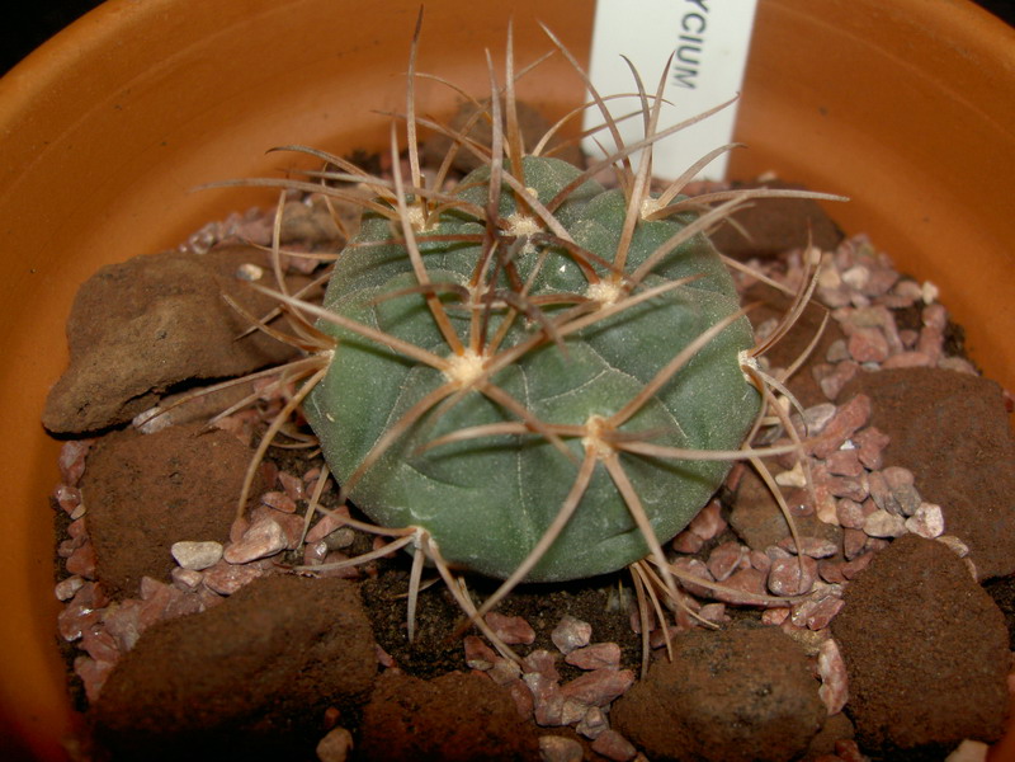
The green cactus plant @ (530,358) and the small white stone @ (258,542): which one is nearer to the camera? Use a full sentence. Comparing the green cactus plant @ (530,358) and the small white stone @ (258,542), the smaller distance from the camera belongs to the green cactus plant.
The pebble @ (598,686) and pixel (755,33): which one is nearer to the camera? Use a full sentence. Comparing the pebble @ (598,686) and pixel (755,33), the smaller distance from the camera belongs to the pebble @ (598,686).
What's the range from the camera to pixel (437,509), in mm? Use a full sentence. From the viewpoint of this photo, pixel (437,509) is 127mm away.
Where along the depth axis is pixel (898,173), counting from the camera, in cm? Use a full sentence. From the viewpoint of this photo, pixel (898,173) is 18.6cm away.
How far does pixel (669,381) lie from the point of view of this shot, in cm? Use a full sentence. Measured from the camera, pixel (669,381) is 12.9cm away.
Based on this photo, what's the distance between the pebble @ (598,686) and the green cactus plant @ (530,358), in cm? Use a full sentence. The segment joining the pebble @ (598,686) and the green cactus plant @ (530,358) has a length of 4.5cm.
